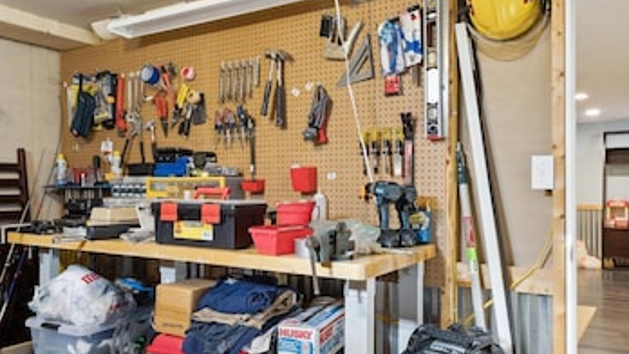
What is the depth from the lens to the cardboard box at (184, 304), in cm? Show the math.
Edges: (156, 286), (212, 286)
Actual span parallel to the image plane ~ 23.3 cm
Span in the image = 212 - 156 = 56 px
Focal length ~ 540 px
Depth = focal length * actual span / span in the image = 540 * 23.3 / 56 = 224.7 cm
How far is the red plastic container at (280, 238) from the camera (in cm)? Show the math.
Edges: (249, 233), (311, 233)
Actual span parallel to the image plane ~ 22.4 cm
Span in the image = 311 - 249 = 62 px
Depth = focal length * actual span / span in the image = 540 * 22.4 / 62 = 195.1 cm
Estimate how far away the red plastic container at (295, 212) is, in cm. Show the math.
Edges: (275, 212), (313, 212)
Actual span parallel to the image plane ~ 14.8 cm
Span in the image = 313 - 275 = 38 px
Depth = focal length * actual span / span in the image = 540 * 14.8 / 38 = 210.3 cm
